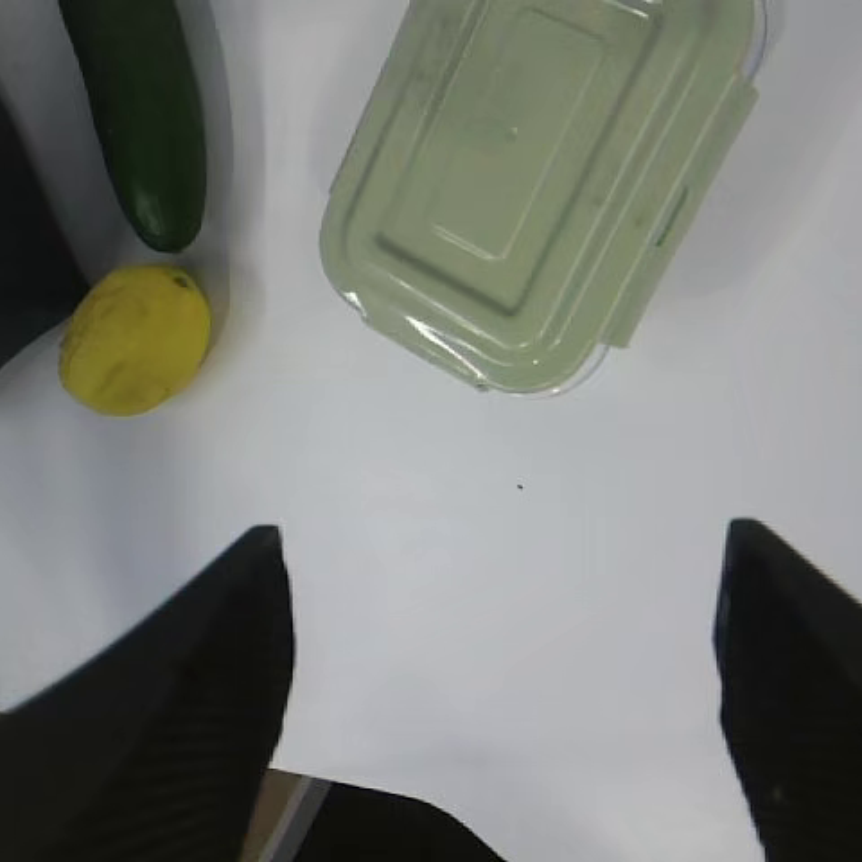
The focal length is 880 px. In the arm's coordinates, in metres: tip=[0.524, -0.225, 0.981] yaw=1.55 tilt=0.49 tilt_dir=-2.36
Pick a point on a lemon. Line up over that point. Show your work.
Lemon: at (133, 349)
Where the gripper would land: (689, 422)
Gap right in the picture: about -0.201 m
Gap up in the picture: about 0.025 m
Picture right, in the arm's axes = (cos(yaw), sin(yaw)) = (cos(1.55), sin(1.55)) = (0.021, 1.000)
Picture up, in the arm's axes = (-sin(yaw), cos(yaw)) = (-1.000, 0.021)
Move = gap right * picture right + gap up * picture up = -0.201 * (0.021, 1.000) + 0.025 * (-1.000, 0.021) = (-0.029, -0.200) m
New position = tip + move = (0.524, -0.225) + (-0.029, -0.200) = (0.495, -0.425) m
Length of the move = sqrt((-0.029)^2 + (-0.200)^2) = 0.202 m
Lined up before the move (within 0.02 m)? 0.202 >= 0.02, so no
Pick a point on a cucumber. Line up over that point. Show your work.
Cucumber: at (130, 43)
Where the gripper would land: (689, 422)
Gap right in the picture: about -0.203 m
Gap up in the picture: about 0.138 m
Picture right, in the arm's axes = (cos(yaw), sin(yaw)) = (cos(1.55), sin(1.55)) = (0.021, 1.000)
Picture up, in the arm's axes = (-sin(yaw), cos(yaw)) = (-1.000, 0.021)
Move = gap right * picture right + gap up * picture up = -0.203 * (0.021, 1.000) + 0.138 * (-1.000, 0.021) = (-0.142, -0.200) m
New position = tip + move = (0.524, -0.225) + (-0.142, -0.200) = (0.382, -0.425) m
Length of the move = sqrt((-0.142)^2 + (-0.200)^2) = 0.245 m
Lined up before the move (within 0.02 m)? 0.245 >= 0.02, so no
